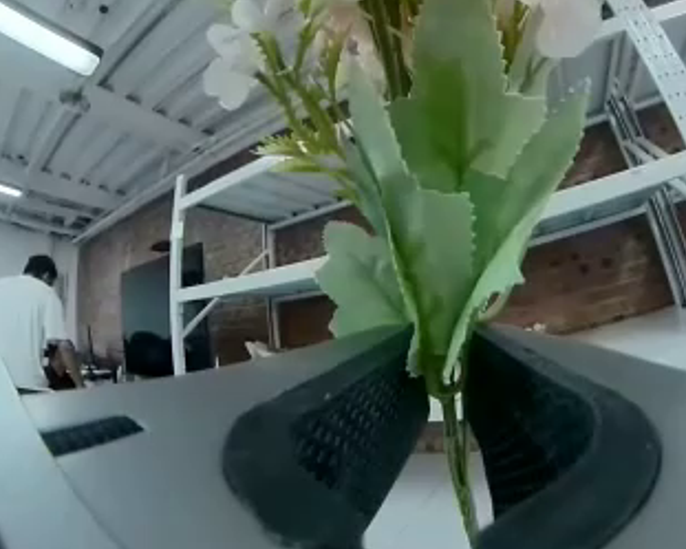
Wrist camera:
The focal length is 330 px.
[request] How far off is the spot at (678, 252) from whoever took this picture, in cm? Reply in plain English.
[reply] From where the picture was taken, the spot at (678, 252) is about 83.1 centimeters away.
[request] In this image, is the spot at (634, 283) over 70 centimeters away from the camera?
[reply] yes
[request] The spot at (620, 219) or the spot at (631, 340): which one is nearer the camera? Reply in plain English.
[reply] Weighing the spot at (620, 219) against the spot at (631, 340) for camera distance, the nearer is the spot at (631, 340).
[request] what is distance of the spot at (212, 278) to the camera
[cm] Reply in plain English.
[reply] From the viewpoint of this photo, the spot at (212, 278) is 254.2 centimeters away.
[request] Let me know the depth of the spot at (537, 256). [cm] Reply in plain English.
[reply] The spot at (537, 256) appears at a camera distance of 121.7 centimeters.
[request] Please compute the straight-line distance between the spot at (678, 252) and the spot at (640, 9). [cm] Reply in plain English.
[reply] The distance from the spot at (678, 252) to the spot at (640, 9) is 88.4 centimeters.
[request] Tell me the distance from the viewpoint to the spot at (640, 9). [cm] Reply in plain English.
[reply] Seen from the camera, the spot at (640, 9) lies at a depth of 44.2 centimeters.
